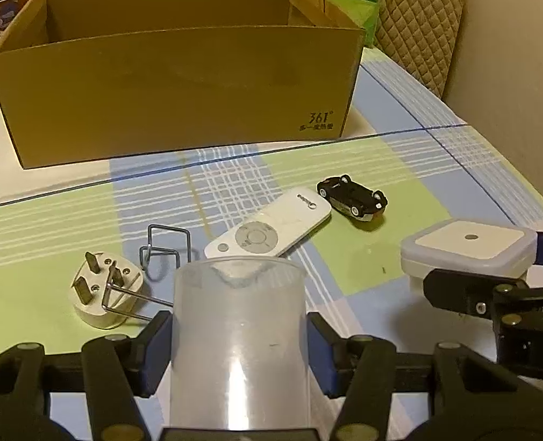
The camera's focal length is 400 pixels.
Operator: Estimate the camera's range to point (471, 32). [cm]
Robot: 87.2 cm
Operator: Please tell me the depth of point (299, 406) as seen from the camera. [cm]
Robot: 12.5 cm
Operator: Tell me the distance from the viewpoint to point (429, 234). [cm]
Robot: 20.1 cm
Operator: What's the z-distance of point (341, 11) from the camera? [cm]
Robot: 35.5 cm
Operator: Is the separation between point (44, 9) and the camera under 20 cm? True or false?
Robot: false
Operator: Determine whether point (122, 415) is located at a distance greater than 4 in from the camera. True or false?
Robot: false
